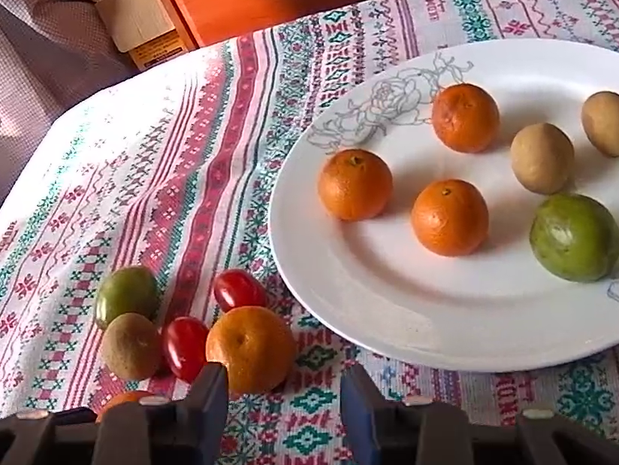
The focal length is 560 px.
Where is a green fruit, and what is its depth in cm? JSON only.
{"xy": [576, 232], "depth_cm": 16.2}
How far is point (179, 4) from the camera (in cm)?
42.1
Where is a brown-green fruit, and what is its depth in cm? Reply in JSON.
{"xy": [129, 348], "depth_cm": 22.1}
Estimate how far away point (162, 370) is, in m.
0.228
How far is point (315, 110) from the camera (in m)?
0.313
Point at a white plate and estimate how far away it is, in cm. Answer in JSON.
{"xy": [484, 311], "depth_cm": 18.1}
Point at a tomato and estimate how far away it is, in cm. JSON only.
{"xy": [183, 338], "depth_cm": 22.0}
